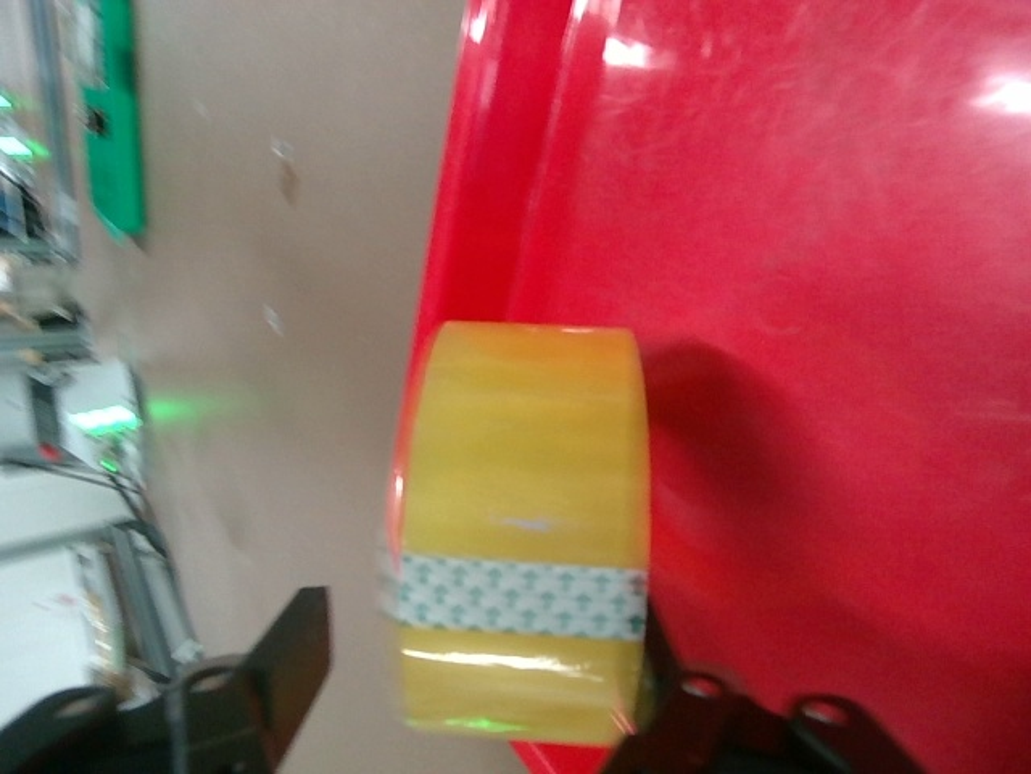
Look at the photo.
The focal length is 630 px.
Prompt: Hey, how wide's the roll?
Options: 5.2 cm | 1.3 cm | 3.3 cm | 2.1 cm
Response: 5.2 cm

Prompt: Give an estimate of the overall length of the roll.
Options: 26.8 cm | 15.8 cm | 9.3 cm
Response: 9.3 cm

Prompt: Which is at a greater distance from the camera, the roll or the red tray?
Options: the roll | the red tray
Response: the red tray

